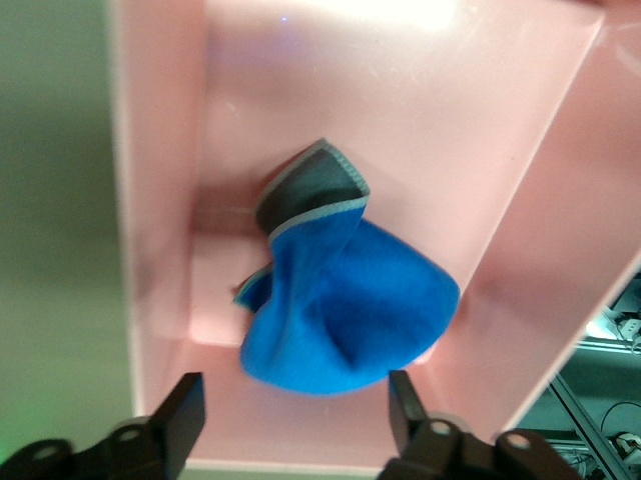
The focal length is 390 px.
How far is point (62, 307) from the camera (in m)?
0.304
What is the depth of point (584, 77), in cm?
22.5
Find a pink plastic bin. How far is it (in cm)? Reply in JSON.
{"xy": [486, 115], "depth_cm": 24.1}
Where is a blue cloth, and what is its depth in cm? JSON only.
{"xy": [348, 304], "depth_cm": 24.7}
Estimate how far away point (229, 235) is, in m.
0.278
